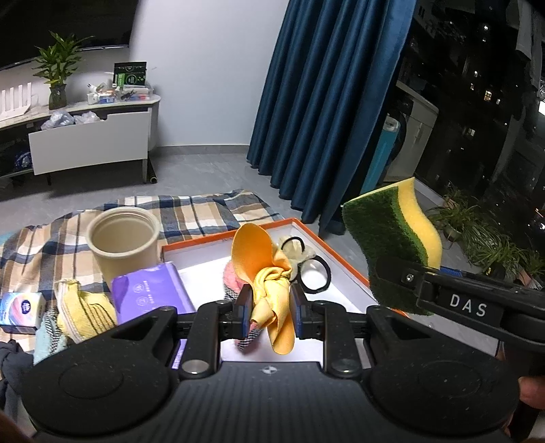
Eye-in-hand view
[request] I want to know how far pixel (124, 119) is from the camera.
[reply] Around 89.4 cm.
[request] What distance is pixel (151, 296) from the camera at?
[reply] Around 19.5 cm.
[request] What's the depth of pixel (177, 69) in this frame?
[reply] Around 124.1 cm.
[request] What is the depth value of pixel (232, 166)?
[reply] Around 165.9 cm.
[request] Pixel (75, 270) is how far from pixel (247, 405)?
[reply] Around 38.2 cm.
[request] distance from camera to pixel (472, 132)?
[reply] Around 184.3 cm.
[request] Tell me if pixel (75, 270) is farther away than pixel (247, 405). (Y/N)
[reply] Y.
